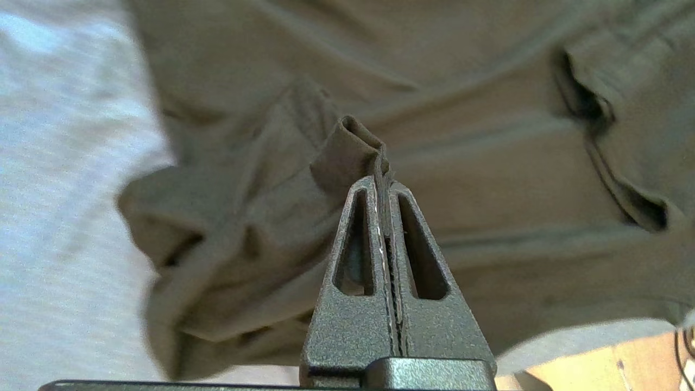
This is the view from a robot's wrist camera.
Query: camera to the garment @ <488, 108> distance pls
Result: 26.8 cm
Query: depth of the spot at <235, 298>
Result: 22.3 cm
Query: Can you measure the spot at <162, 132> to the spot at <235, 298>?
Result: 11.9 cm
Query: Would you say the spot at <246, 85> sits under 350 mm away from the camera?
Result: yes
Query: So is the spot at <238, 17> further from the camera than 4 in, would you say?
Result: yes
